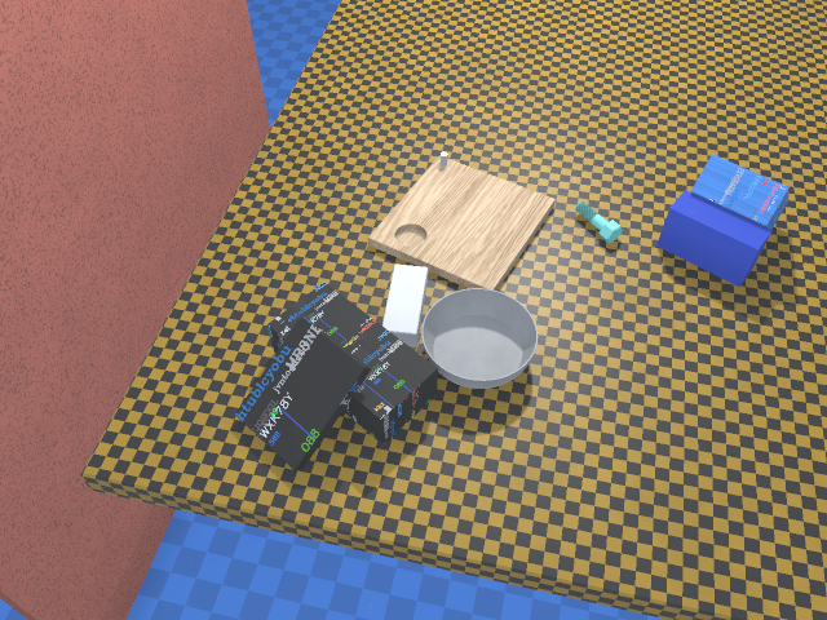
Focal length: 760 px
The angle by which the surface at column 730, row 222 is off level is 0 degrees.
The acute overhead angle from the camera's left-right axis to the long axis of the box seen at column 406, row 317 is 82 degrees.
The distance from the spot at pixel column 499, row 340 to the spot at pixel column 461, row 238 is 12.5 cm.
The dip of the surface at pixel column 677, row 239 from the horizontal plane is 90 degrees.
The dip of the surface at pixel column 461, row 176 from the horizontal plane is 0 degrees.
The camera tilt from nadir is 39 degrees.
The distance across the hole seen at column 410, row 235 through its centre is 3.2 cm.
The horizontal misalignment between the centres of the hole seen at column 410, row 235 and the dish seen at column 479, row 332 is 14.9 cm.
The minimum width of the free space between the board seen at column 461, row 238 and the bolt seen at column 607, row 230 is 2.3 cm.
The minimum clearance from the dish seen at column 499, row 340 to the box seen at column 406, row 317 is 0.6 cm.
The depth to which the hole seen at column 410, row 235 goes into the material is 0.7 cm.
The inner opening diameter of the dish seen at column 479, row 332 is 9.7 cm.
